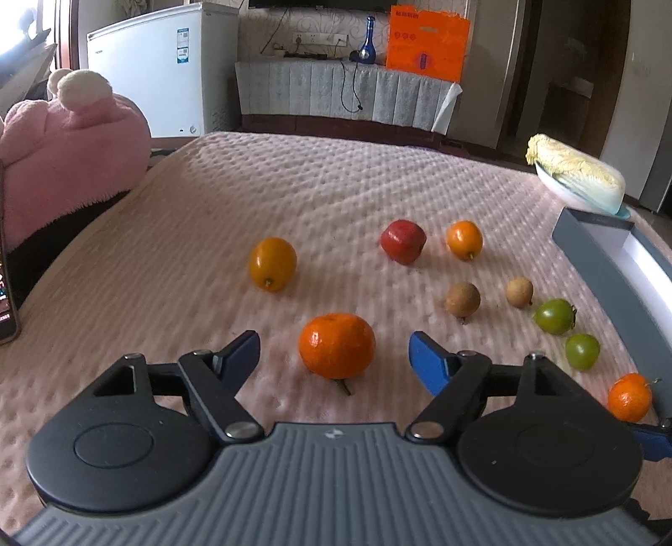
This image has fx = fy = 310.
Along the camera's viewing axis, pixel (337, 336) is 15.1 centimetres out.
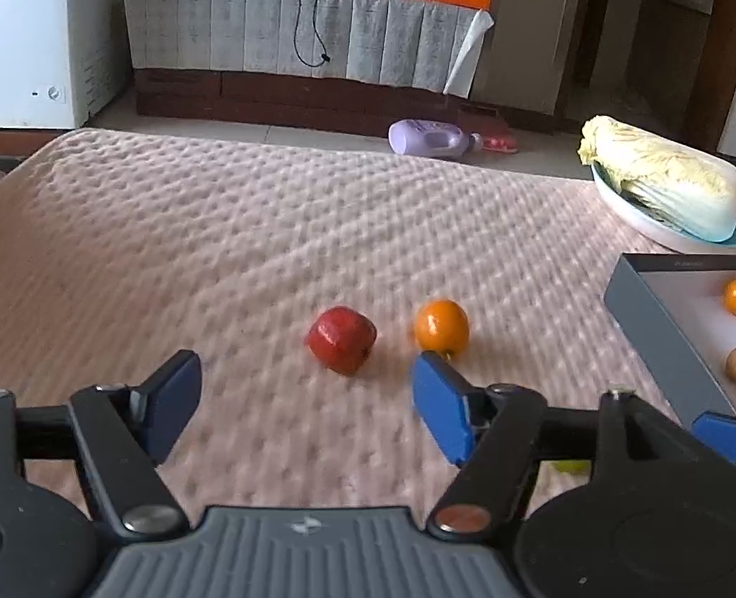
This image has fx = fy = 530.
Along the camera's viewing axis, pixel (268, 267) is 35.0 centimetres out.
